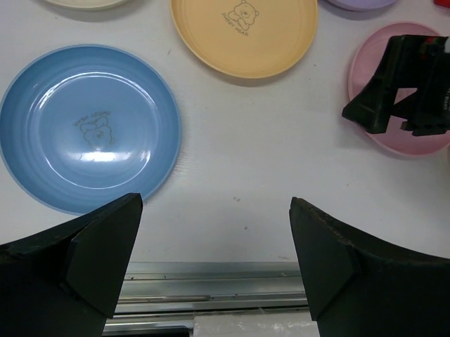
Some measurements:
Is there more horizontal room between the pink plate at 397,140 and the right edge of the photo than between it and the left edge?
no
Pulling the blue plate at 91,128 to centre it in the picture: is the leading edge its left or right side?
right
